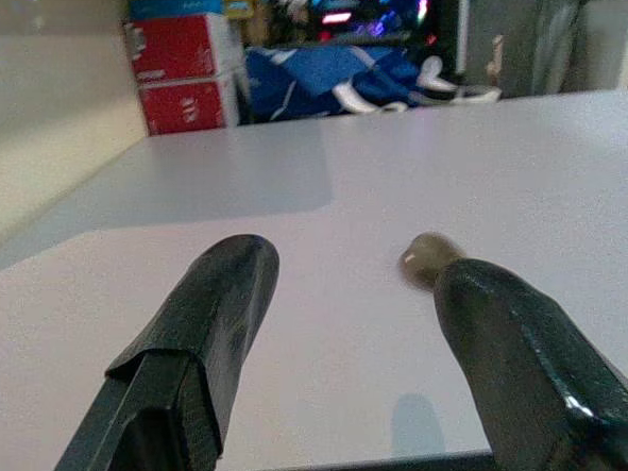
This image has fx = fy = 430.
**How much farther than the surface at (x=191, y=437) is the surface at (x=615, y=312) from the camera? Reply in plain English.**
My estimate is 0.169m.

**What's the depth to the surface at (x=6, y=139)? Reply in plain English.**
Estimated at 0.439m.

**How far is the surface at (x=391, y=97) from me, looking through this camera? Reply in plain English.**
0.907m, roughly.

**Can you see whether the surface at (x=290, y=89) or the surface at (x=97, y=216) is farther from the camera? Reply in plain English.**
The surface at (x=290, y=89) is further away.

**How far apart are the surface at (x=391, y=97) and the surface at (x=97, y=216) in real space, point to point? Reply in plain English.**
I'd say 0.661m.

**Judging from the image, how far is the surface at (x=191, y=437) from the surface at (x=6, y=139)? Reply in plain English.**
Around 0.495m, point to point.

**What distance is the surface at (x=537, y=396) from the camera at? Reply in plain English.**
The camera is 0.064m from the surface at (x=537, y=396).

